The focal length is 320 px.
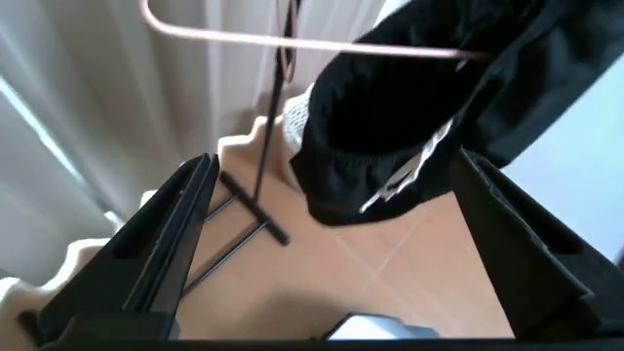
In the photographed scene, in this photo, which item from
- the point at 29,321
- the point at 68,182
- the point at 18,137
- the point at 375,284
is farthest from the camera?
the point at 375,284

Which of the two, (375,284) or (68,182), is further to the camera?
(375,284)

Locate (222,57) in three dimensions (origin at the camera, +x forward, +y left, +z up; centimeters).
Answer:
(99.7, 26.9, 37.6)

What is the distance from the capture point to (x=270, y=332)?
42.69 inches

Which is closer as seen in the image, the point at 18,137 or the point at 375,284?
the point at 18,137

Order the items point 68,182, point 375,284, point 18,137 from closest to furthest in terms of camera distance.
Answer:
point 18,137 < point 68,182 < point 375,284

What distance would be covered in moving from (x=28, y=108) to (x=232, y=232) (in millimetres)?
765

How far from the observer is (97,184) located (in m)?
0.871

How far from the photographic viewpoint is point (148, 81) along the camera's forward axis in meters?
0.781

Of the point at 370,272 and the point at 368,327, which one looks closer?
the point at 368,327

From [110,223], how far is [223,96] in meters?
0.584

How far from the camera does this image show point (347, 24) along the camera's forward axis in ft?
4.466

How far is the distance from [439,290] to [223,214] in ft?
3.122

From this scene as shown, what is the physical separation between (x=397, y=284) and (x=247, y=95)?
0.959 m

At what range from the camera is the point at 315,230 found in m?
1.308

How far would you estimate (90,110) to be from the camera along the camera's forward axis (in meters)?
0.739

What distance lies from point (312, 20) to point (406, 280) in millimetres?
1078

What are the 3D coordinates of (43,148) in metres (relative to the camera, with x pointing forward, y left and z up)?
(0.682, 0.574, 0.060)

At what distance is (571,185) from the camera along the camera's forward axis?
1383 mm

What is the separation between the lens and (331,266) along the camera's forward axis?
4.104 ft

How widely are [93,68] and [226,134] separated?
0.708 meters

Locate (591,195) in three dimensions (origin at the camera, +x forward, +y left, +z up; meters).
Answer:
(1.352, -1.228, -0.084)

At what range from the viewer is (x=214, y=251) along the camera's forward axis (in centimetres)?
118.3
